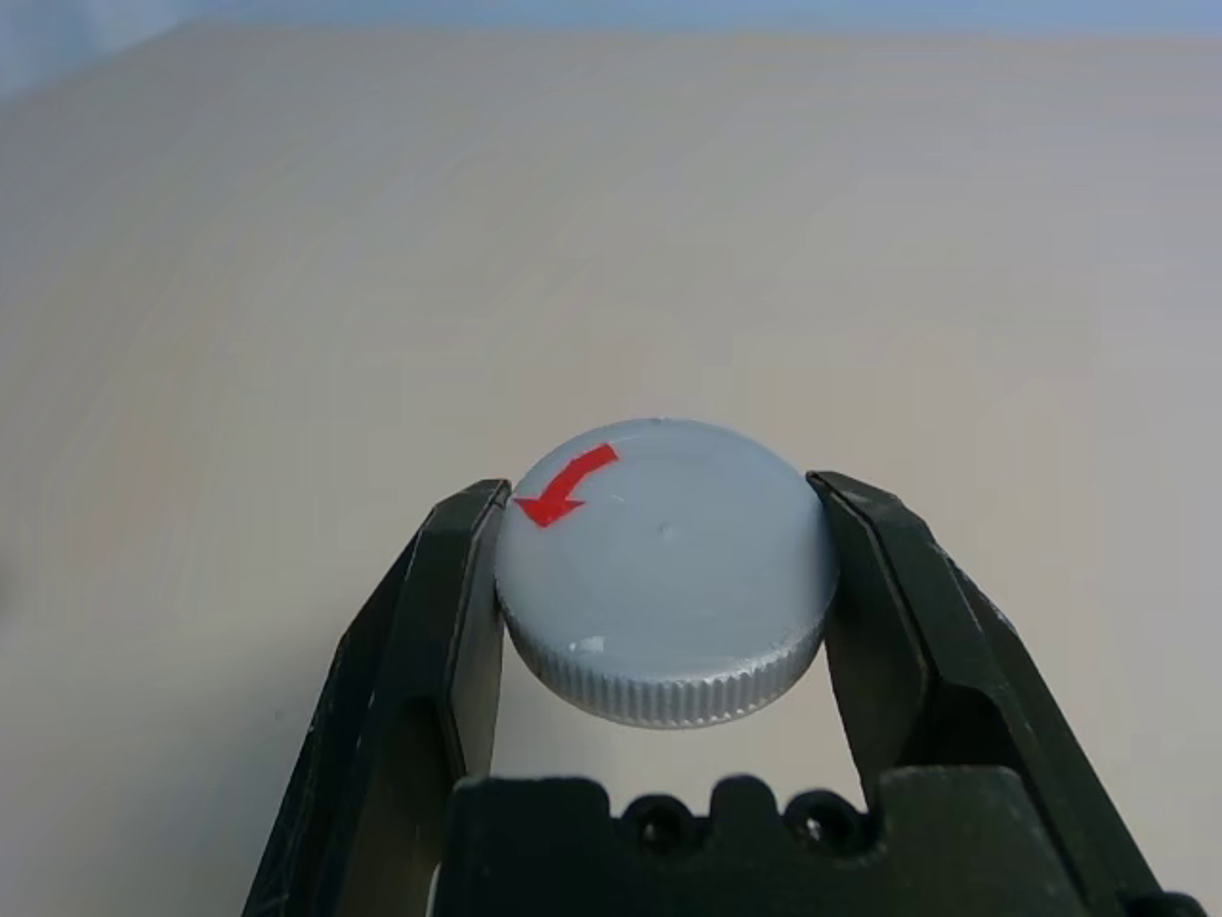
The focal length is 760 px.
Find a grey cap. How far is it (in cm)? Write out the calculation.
Location: (669, 568)
Edges: (500, 532), (824, 613)
Size in the image = √((824 − 500)² + (613 − 532)²) = 334 px
Actual size ≈ 4.8 cm
Distance from the camera = focal length × actual size / size in the image = 760 × 4.8 / 334 = 10.9 cm
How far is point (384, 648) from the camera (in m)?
0.08
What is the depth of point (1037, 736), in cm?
7.3
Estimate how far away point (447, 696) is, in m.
0.08
